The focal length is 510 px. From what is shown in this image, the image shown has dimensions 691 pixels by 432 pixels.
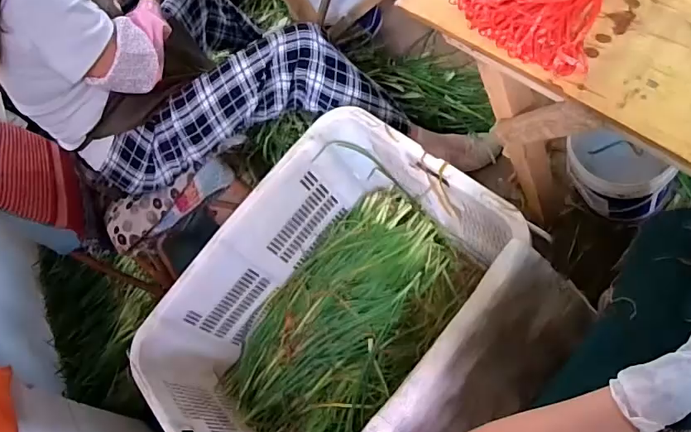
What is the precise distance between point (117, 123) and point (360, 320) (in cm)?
61.5

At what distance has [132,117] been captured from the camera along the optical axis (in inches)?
36.66

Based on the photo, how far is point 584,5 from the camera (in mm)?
493

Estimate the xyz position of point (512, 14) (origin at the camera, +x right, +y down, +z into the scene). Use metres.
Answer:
(0.173, -0.216, 0.493)

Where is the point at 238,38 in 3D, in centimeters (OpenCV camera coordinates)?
(-35.5, -51.5, 149.0)

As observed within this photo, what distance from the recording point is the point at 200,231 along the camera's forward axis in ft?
5.15

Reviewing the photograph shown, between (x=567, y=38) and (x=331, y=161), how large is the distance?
1.987ft

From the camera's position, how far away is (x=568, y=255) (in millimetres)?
1050

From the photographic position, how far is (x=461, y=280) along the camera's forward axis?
1.05m

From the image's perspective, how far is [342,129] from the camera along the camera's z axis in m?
0.97

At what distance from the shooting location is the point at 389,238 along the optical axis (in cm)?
107.1

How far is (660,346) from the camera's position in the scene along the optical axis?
432 millimetres

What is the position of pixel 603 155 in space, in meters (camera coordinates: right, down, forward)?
(0.589, -0.131, 1.059)

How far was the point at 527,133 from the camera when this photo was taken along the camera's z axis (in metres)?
0.66
